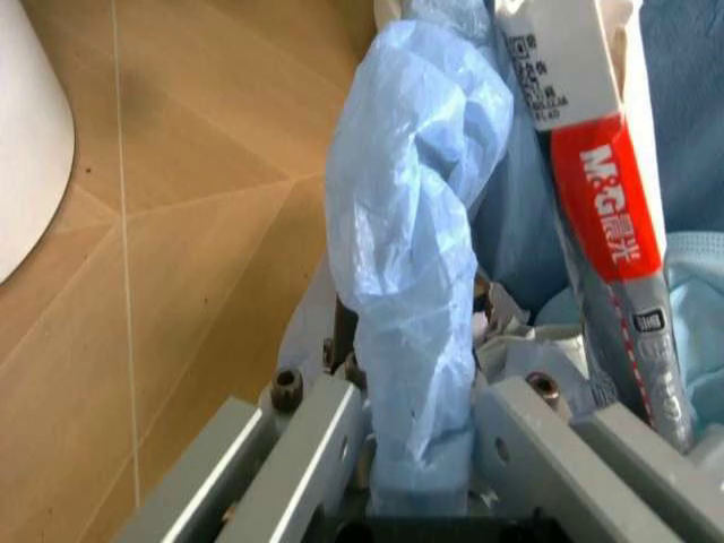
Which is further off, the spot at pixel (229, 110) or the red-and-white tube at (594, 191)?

The spot at pixel (229, 110) is further away.

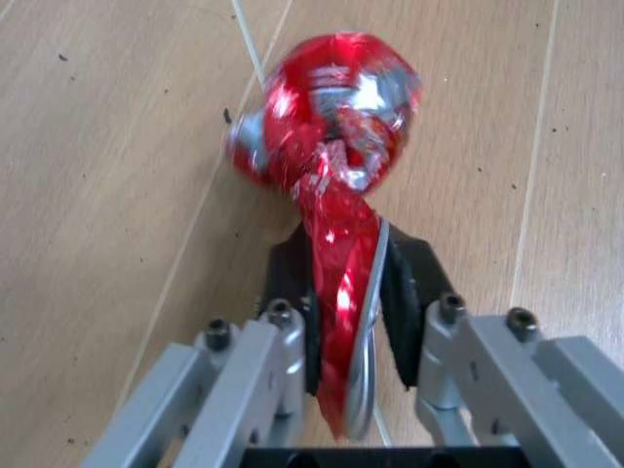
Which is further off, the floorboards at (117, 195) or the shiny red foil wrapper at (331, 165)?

The floorboards is further away.

